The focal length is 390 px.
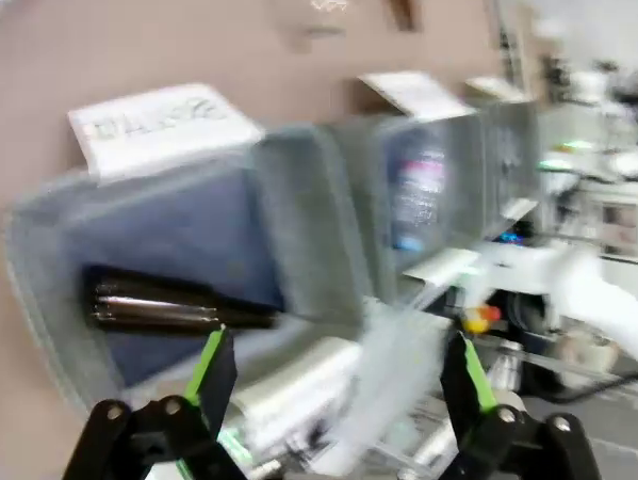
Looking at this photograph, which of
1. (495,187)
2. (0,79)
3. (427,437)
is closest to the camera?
(0,79)

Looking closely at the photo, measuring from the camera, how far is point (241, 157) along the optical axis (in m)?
0.39

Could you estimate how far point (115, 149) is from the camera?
0.24 meters

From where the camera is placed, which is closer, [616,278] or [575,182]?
[575,182]

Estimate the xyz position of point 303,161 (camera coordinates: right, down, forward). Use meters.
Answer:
(-0.016, -0.077, 0.376)

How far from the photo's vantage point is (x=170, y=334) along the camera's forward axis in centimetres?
32.2

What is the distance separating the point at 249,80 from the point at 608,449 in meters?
2.78

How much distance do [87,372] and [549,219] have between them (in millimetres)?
2121

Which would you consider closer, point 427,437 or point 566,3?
point 427,437

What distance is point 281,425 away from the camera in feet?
1.15

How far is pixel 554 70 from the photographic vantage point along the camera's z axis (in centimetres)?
193.5

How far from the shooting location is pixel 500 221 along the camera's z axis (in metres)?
0.66

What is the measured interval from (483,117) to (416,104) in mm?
169

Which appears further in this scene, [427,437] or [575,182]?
[575,182]

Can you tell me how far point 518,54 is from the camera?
4.961 feet

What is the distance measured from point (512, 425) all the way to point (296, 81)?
16.79 inches

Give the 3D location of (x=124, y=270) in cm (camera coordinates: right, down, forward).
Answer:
(-16.9, 2.6, 30.5)

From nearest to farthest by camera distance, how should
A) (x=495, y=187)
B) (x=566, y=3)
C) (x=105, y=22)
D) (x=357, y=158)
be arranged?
1. (x=105, y=22)
2. (x=357, y=158)
3. (x=495, y=187)
4. (x=566, y=3)

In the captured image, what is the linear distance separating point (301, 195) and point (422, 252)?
270mm

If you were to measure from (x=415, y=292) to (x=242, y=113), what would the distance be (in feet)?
1.01

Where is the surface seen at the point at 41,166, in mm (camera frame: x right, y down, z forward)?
(-232, -63, 260)

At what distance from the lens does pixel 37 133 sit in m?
0.25

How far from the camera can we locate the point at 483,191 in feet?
1.96
